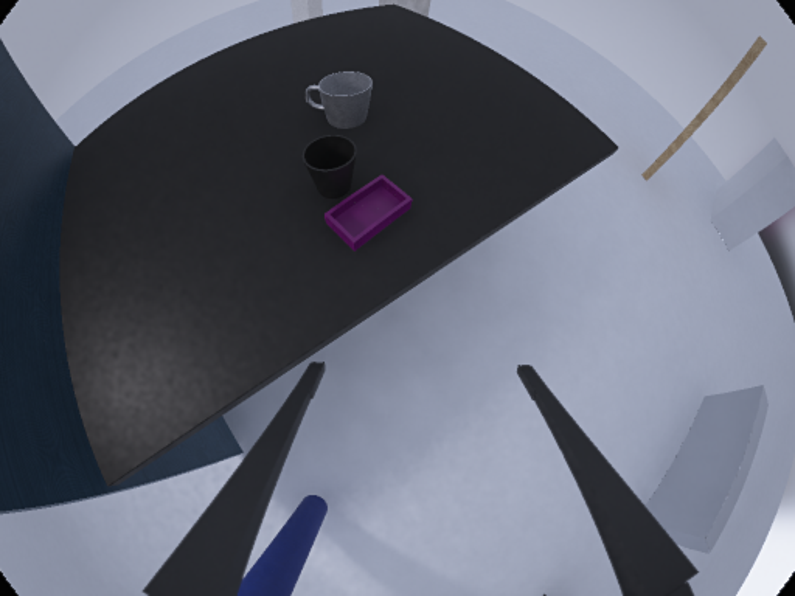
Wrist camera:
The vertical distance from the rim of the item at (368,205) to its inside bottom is 0.7 inches.
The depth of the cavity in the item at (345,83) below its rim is 3.1 inches.
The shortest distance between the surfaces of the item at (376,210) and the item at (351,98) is 6.1 inches.
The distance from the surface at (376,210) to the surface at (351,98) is 8.5 inches.
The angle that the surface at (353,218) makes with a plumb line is 89 deg.
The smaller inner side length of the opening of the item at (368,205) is 2.1 inches.
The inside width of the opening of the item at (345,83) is 3.7 inches.
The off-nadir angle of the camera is 20 deg.
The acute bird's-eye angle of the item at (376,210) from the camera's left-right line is 44 deg.
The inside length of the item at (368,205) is 4.0 inches.
